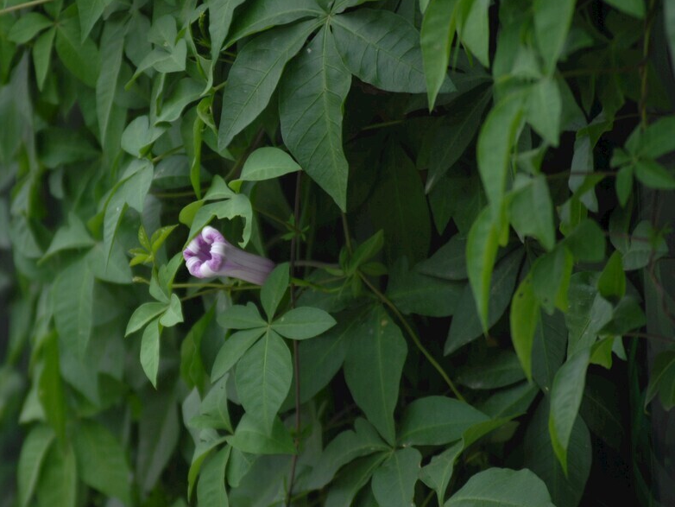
Estimate depth: the flower tube. No need to be exact. Reply in plain English.
Answer:
Somewhere near 515 mm.
Give the depth of the point at (661, 423) relative to the camera. No need to be exact. Reply in plain English.
Answer:
Around 494 mm.
What's the depth of the point at (611, 49) in this frame? No need to be exact. Reply in plain English.
Answer:
478 mm or so.
how far the point at (611, 49) from the flower tube near (224, 259)
No need to be exact. Reply in plain English.
Answer:
Best guess: 191 mm.
How far off is the point at (606, 446) from whoever took this picture? No need to be exact. Reply in plain English.
Answer:
I'd say 530 mm.
